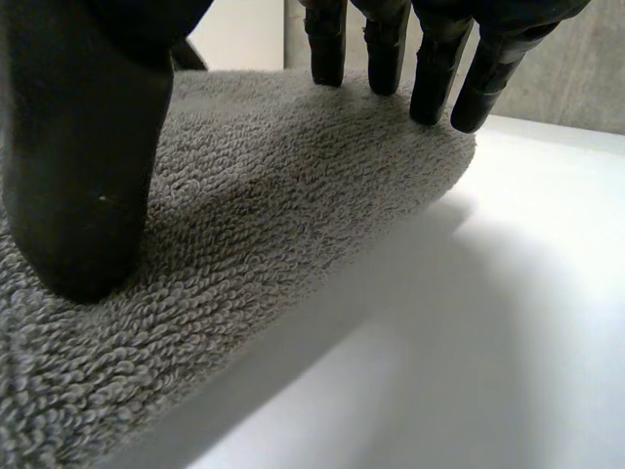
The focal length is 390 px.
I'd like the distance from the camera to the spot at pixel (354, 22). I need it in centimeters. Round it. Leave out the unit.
72
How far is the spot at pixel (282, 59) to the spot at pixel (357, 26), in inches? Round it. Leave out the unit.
9
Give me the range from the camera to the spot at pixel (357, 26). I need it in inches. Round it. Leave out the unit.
28
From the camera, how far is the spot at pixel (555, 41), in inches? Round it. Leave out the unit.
20
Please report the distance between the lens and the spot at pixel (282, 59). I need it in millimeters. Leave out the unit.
875
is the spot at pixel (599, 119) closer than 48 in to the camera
yes
